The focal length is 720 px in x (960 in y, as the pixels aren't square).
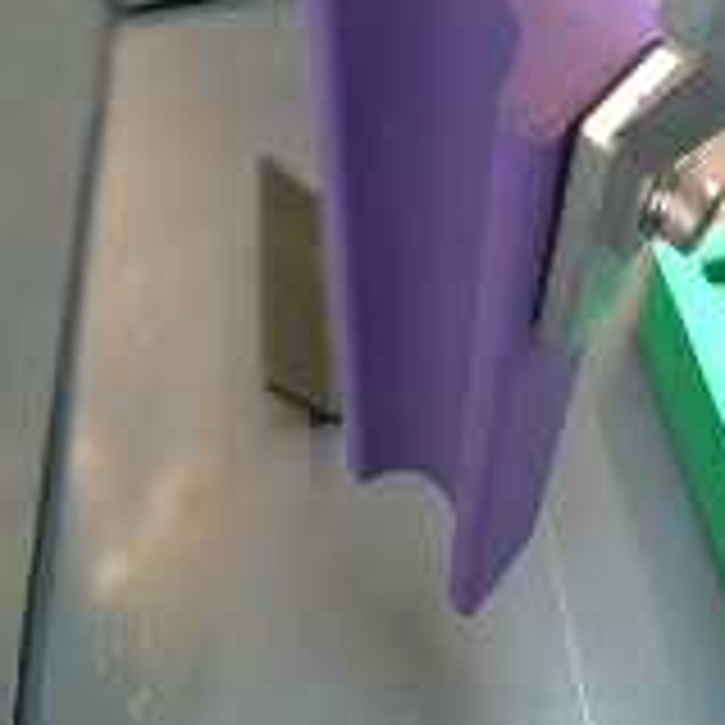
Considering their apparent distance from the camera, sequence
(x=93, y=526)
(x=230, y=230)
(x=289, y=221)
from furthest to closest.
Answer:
(x=230, y=230) → (x=289, y=221) → (x=93, y=526)

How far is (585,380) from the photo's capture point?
14.82 inches

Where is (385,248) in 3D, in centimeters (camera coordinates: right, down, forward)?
(0.6, -2.3, 19.2)

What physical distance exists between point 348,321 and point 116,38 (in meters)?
0.41

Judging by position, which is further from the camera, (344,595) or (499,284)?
(344,595)

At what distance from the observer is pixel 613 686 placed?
31.1 cm

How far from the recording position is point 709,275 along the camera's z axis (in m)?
0.35

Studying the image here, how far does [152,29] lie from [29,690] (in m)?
0.36

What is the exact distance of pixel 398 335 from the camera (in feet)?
0.71

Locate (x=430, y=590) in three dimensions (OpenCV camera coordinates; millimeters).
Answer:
(33, 80, 338)

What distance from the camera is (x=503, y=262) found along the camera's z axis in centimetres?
13.2

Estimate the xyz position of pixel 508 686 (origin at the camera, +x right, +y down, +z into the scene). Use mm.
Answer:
(65, 107, 316)

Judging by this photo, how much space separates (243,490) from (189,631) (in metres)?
0.06

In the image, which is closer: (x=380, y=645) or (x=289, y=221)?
(x=380, y=645)

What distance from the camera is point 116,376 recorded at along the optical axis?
0.41 metres

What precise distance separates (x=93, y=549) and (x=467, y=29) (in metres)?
0.30

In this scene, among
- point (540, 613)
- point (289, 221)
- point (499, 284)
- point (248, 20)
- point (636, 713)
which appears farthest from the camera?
point (248, 20)

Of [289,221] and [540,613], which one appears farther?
[289,221]

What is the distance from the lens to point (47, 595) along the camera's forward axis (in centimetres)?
35.7

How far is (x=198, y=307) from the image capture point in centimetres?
42.2

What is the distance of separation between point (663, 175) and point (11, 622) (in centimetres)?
32.9

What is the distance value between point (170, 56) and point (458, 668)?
380 millimetres

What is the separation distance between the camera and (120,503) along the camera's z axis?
1.225ft
